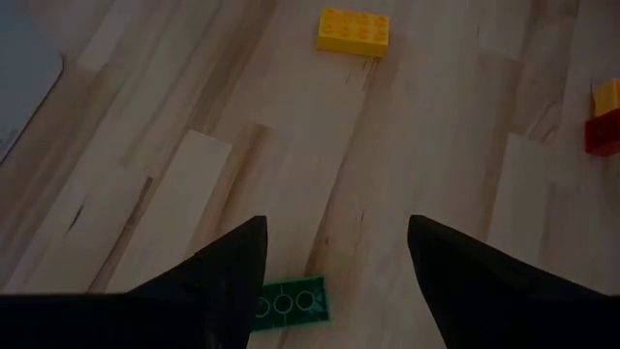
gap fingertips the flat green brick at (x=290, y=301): 13.4 cm
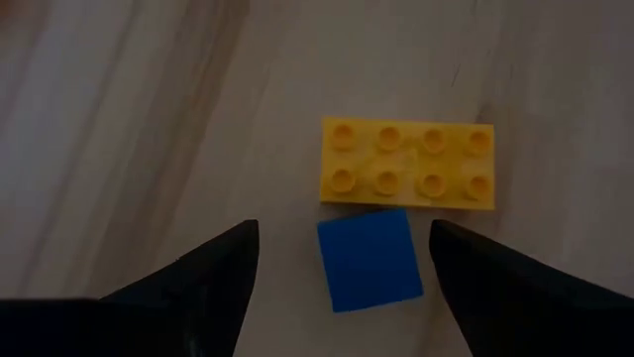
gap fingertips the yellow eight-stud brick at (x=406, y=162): 3.5 cm
